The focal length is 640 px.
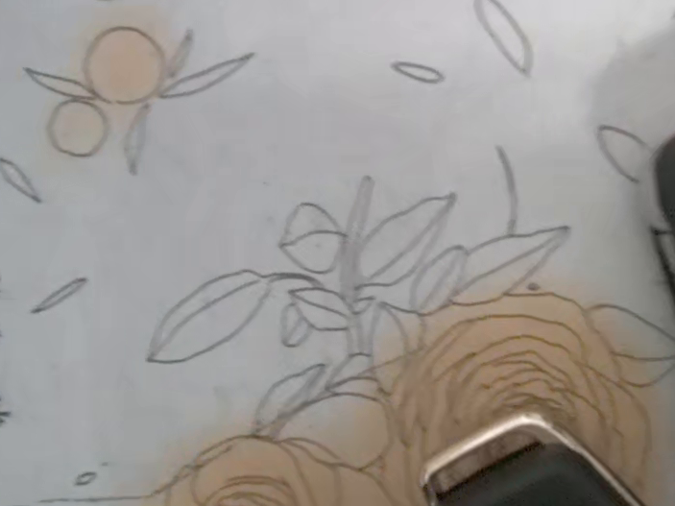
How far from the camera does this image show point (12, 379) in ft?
0.356

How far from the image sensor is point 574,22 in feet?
0.300

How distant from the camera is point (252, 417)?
10.1 centimetres

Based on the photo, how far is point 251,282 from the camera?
101 mm

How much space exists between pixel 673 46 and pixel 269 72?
59 mm

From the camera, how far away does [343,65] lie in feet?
0.324

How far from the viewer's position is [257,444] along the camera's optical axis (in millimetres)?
100

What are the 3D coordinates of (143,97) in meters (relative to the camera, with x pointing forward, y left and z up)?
(0.105, 0.027, 0.021)

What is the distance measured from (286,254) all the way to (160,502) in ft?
0.131

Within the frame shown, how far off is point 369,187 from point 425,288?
16mm

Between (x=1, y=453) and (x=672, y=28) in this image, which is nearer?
(x=672, y=28)

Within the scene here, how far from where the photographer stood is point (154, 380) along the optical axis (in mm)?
104

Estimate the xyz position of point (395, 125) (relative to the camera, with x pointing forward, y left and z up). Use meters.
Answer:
(0.097, -0.009, 0.017)

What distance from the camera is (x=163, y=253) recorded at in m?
0.104

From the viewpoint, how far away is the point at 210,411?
0.102 metres

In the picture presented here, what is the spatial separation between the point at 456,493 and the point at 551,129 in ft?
0.166

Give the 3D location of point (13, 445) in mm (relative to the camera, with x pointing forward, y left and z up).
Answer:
(108, 47, -28)

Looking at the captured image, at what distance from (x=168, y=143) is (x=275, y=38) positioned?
0.021 m

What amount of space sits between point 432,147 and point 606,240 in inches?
1.13
